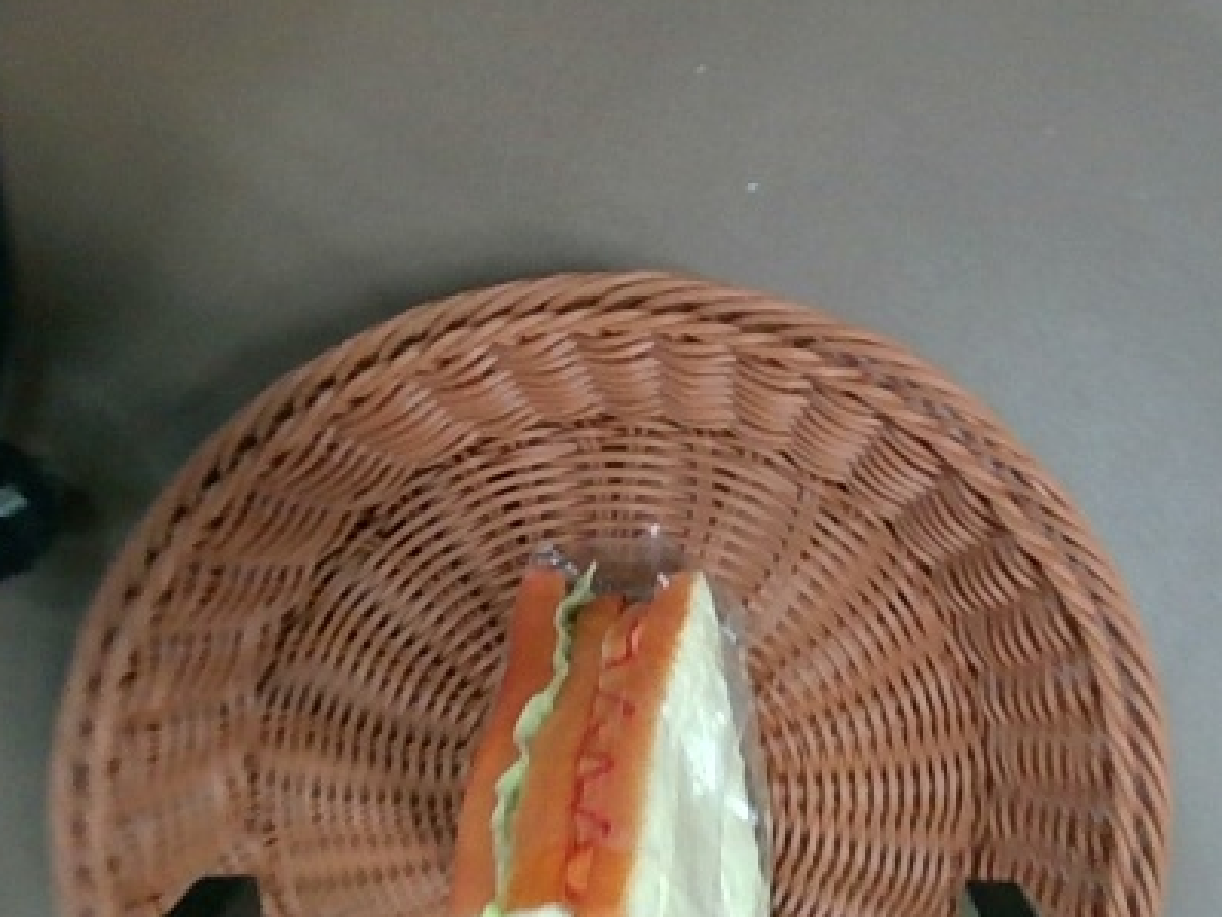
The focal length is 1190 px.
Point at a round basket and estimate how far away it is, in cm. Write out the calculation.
Position in the image: (288, 658)
Edges: (56, 754), (1165, 754)
Span in pixels = 1165 − 56 = 1109 px
Real span ≈ 28.7 cm
Depth = focal length × real span ÷ span in pixels = 1190 × 28.7 ÷ 1109 = 30.8 cm
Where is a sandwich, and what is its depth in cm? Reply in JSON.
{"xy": [609, 884], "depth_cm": 23.2}
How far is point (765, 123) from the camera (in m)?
0.340
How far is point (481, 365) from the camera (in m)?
0.302
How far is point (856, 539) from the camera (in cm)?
34.4
